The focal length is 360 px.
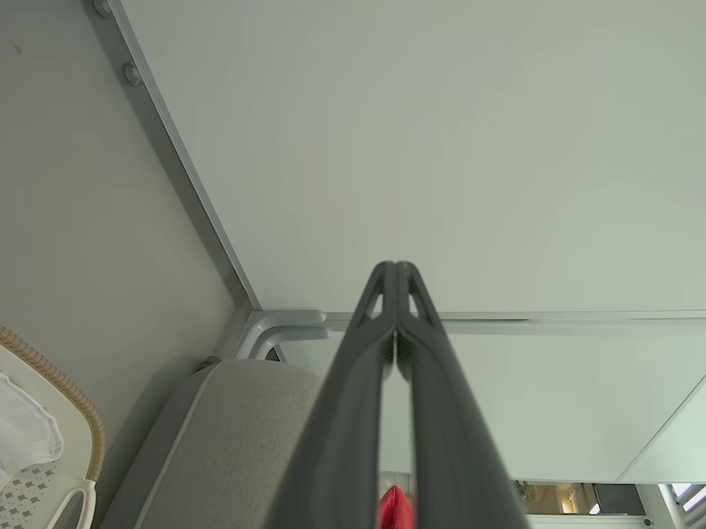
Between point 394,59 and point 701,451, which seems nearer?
point 394,59

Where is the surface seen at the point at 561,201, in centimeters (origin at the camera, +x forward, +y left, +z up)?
(58.6, -35.9, 10.8)

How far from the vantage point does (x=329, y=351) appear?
1010 mm

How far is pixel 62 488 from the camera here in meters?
0.384

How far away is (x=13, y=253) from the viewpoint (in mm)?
460

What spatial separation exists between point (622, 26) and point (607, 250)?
384 mm

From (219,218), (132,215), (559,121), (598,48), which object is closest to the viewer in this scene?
(598,48)

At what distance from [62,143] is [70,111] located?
0.051 m

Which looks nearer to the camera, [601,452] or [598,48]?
[598,48]

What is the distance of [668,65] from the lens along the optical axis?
1.389ft

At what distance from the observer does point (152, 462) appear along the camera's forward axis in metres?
0.563

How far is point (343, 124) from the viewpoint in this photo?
568mm

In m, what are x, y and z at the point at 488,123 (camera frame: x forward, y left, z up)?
(0.523, -0.206, 0.214)

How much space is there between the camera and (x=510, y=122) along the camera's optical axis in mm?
516

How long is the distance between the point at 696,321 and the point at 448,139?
2.271ft

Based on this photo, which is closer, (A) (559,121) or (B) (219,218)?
(A) (559,121)

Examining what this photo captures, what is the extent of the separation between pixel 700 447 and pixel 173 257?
1.625m

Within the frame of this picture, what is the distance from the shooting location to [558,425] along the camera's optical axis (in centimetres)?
107.2

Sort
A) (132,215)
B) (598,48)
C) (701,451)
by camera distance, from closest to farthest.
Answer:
(598,48) → (132,215) → (701,451)

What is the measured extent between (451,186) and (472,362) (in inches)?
20.42

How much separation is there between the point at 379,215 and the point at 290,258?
232mm

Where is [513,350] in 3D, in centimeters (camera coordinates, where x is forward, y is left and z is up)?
(86.5, -39.9, -21.4)

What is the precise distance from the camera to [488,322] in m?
0.821
